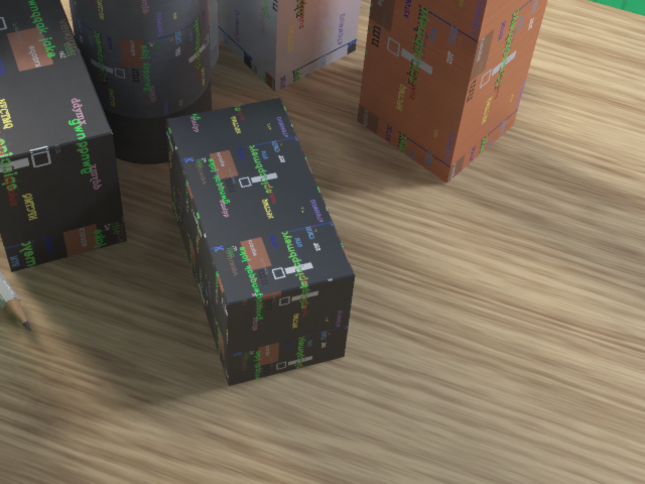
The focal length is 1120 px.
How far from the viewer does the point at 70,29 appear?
614 mm

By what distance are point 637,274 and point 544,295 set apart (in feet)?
0.194

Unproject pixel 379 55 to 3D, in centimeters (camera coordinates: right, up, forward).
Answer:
(3.3, 10.8, 65.5)

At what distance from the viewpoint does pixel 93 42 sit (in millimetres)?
610

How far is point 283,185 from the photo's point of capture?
574 mm

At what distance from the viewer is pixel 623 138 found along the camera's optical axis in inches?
28.09

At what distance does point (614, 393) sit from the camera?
598 mm

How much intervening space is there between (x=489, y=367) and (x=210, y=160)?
0.185 m

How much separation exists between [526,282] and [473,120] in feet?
0.326

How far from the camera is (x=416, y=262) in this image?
0.644 m

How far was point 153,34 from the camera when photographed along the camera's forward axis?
1.962ft

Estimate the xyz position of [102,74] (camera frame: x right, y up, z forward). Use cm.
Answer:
(-12.2, 9.3, 62.6)

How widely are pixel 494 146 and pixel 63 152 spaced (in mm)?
274

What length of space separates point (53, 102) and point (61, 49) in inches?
1.54

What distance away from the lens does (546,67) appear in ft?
2.460

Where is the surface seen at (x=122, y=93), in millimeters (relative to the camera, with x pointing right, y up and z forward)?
(-112, 83, 632)

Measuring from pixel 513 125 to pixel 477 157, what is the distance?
0.039 metres

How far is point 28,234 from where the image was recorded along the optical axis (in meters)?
0.605
